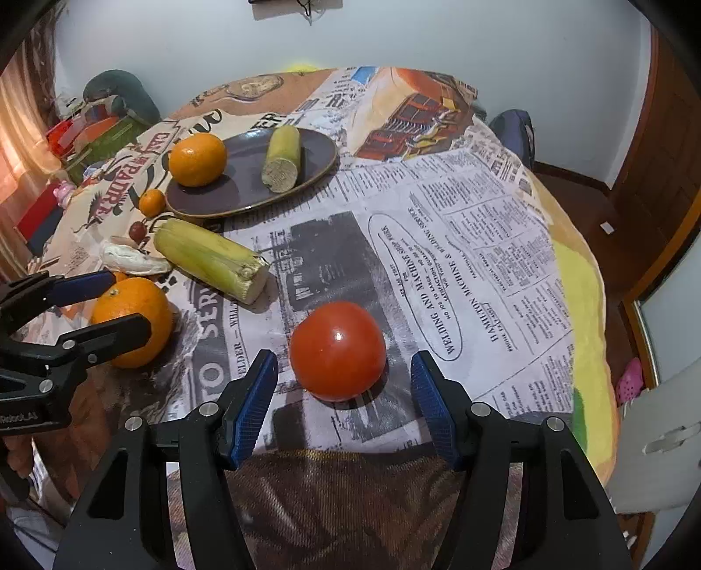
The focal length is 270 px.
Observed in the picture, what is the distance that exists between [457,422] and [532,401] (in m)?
0.094

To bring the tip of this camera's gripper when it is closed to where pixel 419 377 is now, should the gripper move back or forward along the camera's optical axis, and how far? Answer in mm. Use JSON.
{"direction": "back", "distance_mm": 24}

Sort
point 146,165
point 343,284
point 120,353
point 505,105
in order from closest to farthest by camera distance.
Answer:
point 120,353, point 343,284, point 146,165, point 505,105

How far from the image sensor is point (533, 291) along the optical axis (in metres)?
0.163

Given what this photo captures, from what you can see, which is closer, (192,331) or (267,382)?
(267,382)

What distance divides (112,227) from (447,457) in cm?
40.7

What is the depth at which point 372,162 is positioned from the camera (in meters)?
0.263

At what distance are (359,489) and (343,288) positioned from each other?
4.78 inches

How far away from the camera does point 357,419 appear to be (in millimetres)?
133

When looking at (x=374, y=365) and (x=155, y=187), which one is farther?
(x=155, y=187)

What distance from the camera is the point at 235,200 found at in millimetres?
239

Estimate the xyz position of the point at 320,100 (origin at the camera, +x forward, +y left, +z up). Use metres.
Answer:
(0.401, 0.039, 0.342)

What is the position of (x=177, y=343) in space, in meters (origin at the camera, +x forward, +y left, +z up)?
(0.154, 0.109, -0.035)

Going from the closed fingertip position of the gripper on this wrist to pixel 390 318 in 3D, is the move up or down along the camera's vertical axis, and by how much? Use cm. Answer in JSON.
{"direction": "up", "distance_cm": 1.9}

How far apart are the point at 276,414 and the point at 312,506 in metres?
0.054

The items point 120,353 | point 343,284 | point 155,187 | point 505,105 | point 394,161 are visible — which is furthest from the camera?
point 505,105

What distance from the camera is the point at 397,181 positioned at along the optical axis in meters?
0.240

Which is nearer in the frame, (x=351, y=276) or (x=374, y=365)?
(x=374, y=365)

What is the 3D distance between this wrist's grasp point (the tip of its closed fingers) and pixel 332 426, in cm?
3.6

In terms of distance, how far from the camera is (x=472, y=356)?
143mm

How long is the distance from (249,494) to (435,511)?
0.096m

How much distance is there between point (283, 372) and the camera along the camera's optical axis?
5.85 inches

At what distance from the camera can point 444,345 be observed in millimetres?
149

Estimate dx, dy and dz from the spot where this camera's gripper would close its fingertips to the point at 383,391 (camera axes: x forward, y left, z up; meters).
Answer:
(0.011, -0.021, -0.018)

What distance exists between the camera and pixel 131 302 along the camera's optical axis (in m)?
0.125

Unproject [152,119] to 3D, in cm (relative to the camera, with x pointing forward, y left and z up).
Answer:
(104.7, 110.6, 99.5)

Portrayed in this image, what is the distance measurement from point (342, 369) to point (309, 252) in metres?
0.107
